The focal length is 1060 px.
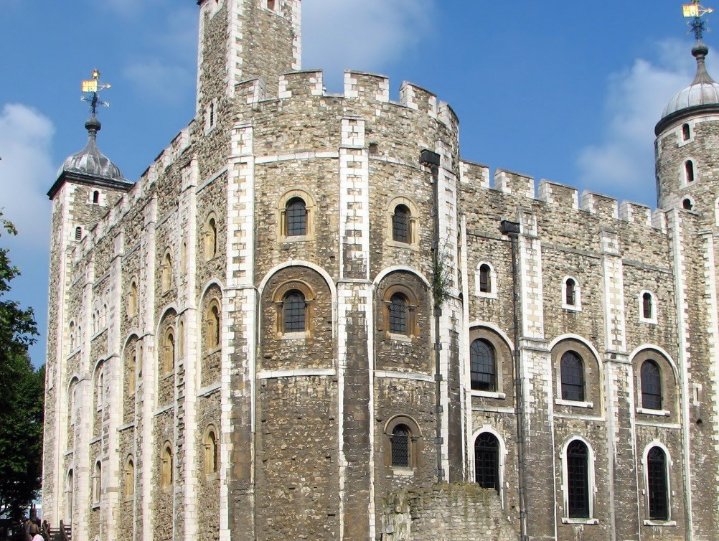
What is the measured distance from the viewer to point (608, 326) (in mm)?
35497

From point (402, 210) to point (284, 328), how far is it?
454 cm

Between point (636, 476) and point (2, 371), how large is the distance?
65.5ft

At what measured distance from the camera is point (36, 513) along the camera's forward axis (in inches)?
1883

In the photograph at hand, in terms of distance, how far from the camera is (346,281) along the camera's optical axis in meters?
27.4

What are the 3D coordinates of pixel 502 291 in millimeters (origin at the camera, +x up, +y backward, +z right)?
(-671, -33640, 4549)

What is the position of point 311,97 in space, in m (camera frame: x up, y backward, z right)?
(4.67, -29.03, -1.30)

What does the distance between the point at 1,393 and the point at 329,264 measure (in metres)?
9.33

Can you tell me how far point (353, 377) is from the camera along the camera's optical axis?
26.8 metres

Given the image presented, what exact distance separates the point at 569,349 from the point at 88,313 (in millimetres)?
18578

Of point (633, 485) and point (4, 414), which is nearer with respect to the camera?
point (4, 414)

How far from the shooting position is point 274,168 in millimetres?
28664

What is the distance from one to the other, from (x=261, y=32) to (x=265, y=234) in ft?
25.4

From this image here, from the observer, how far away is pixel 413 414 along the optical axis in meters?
27.2

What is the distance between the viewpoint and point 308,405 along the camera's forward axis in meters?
26.8

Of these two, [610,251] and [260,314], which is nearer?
[260,314]

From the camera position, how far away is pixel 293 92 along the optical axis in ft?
95.6

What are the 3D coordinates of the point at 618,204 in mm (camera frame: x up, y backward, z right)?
(2397, -38060, 9348)

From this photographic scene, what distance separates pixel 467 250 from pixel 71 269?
19826 millimetres

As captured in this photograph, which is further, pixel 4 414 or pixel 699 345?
pixel 699 345

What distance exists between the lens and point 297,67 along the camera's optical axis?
3349 centimetres
